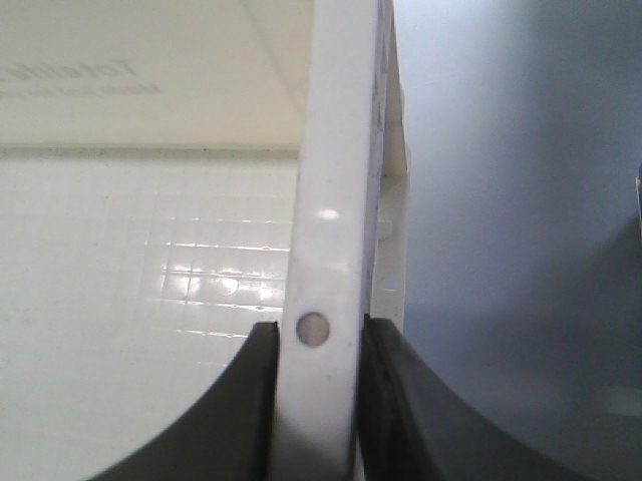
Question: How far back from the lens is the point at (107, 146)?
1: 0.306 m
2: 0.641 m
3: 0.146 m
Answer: 2

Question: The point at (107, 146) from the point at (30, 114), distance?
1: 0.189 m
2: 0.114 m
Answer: 1

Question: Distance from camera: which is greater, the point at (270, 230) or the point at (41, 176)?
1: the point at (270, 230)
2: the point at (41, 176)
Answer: 2

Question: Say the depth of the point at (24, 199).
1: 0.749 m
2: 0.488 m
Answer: 1

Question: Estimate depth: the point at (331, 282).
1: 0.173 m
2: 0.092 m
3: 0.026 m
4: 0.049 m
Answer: 2

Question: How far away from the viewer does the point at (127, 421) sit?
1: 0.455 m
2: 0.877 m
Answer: 1

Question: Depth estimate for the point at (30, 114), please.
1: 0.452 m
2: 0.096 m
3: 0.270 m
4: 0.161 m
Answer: 1

